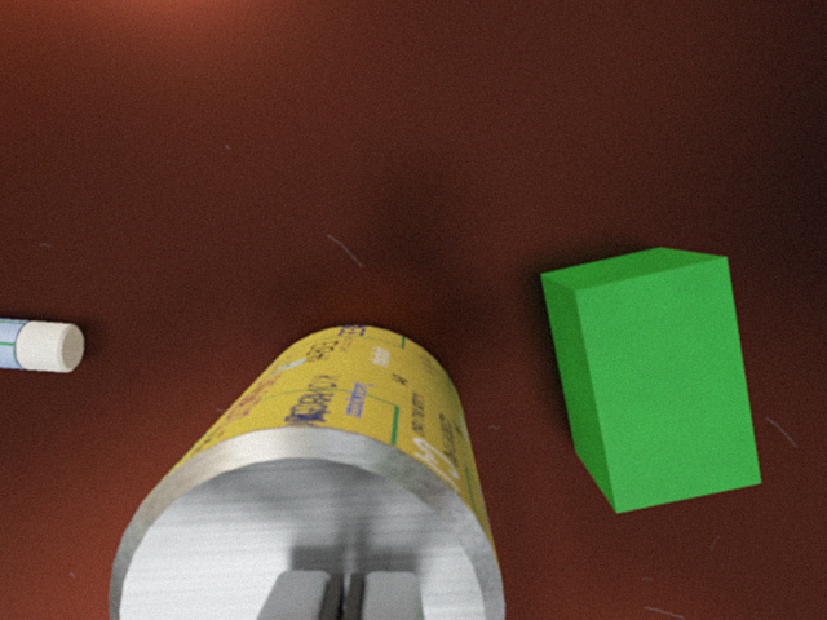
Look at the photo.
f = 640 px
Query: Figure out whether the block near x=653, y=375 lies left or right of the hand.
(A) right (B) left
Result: (A) right
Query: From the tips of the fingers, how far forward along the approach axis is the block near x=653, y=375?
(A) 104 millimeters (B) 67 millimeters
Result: (B) 67 millimeters
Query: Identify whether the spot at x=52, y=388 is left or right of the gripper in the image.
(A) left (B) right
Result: (A) left
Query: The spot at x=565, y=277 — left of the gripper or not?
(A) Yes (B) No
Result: (B) No
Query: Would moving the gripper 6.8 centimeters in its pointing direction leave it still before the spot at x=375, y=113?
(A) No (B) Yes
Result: (B) Yes
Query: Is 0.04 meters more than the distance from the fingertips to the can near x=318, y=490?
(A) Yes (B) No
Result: (A) Yes
